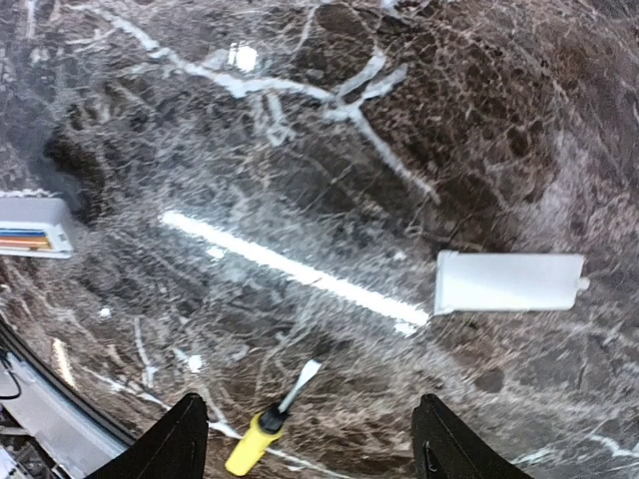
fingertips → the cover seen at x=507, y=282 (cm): 9
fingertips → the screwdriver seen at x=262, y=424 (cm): 10
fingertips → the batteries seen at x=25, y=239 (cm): 18
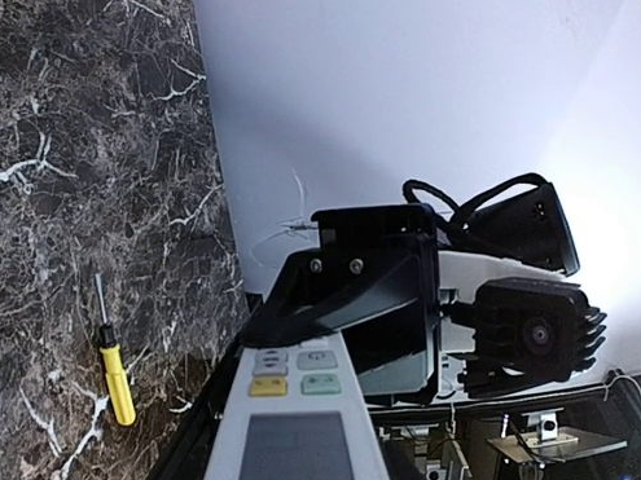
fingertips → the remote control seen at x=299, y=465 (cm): 2
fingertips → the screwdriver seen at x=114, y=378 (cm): 33
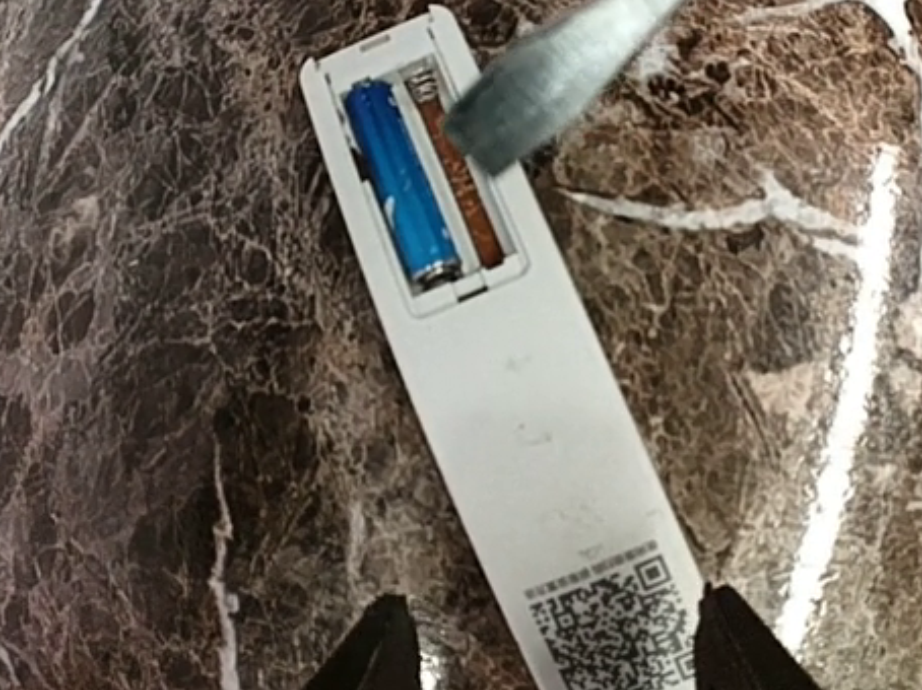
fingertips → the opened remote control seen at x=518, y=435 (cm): 4
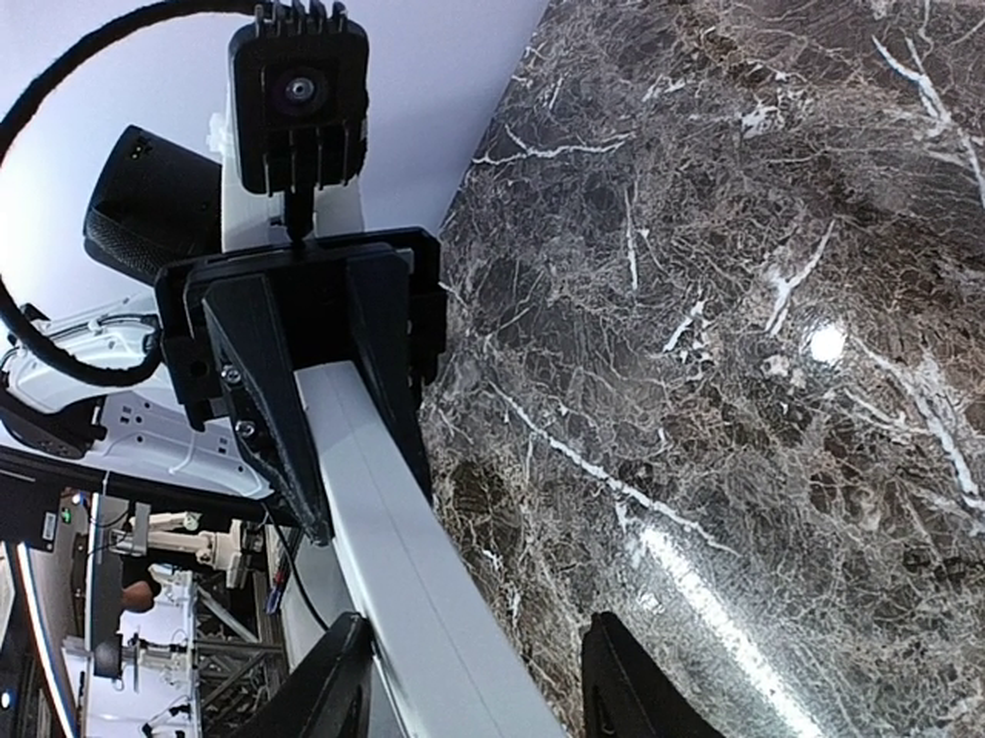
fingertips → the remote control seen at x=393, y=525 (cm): 3
